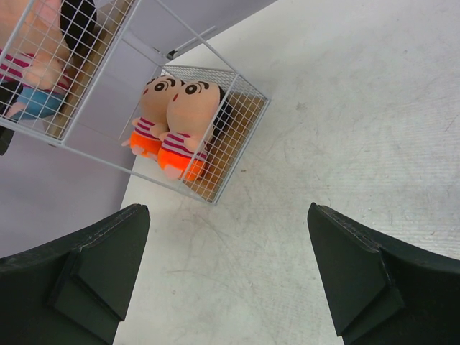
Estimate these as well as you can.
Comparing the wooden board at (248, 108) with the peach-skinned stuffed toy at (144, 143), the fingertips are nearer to the wooden board.
